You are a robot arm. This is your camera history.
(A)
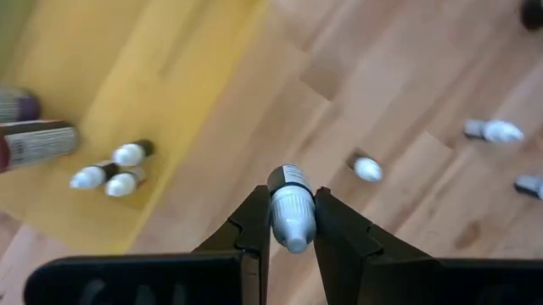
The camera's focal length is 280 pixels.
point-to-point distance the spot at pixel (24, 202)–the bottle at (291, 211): 0.30 metres.
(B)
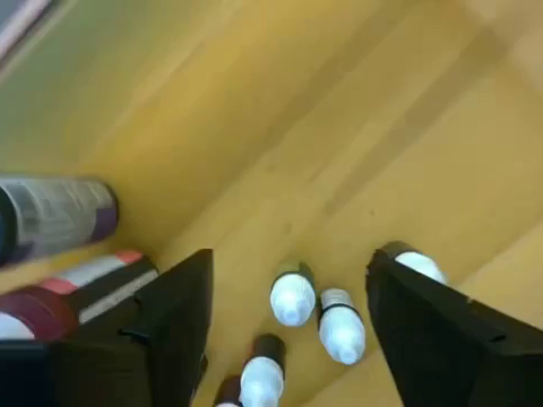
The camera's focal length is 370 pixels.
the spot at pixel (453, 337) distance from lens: 0.07 metres.
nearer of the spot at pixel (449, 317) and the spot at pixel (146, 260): The spot at pixel (449, 317).
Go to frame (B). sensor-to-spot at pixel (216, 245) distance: 0.19 metres.
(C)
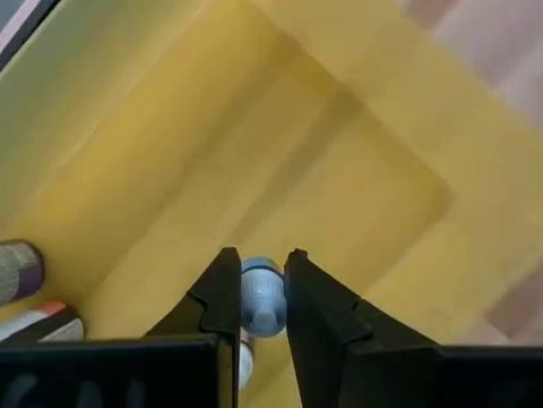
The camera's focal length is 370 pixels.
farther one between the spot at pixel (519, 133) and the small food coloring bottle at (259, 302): The spot at pixel (519, 133).
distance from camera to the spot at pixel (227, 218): 0.20 metres.
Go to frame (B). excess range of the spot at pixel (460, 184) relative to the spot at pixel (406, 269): 0.08 metres.
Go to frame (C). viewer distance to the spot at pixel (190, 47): 0.20 metres.
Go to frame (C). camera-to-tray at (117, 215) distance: 0.20 metres.
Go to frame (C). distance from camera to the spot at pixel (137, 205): 0.20 metres.
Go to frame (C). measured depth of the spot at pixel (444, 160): 0.20 metres.
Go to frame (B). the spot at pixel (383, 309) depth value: 0.09 metres.
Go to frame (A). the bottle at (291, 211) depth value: 0.09 metres.
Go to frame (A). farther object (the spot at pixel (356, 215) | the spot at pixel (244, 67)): The spot at pixel (244, 67).
